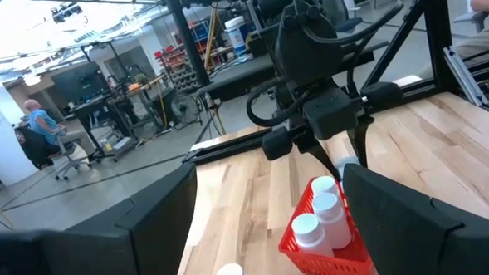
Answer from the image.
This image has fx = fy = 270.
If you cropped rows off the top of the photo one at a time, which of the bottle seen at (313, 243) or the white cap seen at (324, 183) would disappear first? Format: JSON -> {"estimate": "the white cap"}
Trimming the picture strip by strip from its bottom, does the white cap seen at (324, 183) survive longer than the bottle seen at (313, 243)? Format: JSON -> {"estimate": "yes"}
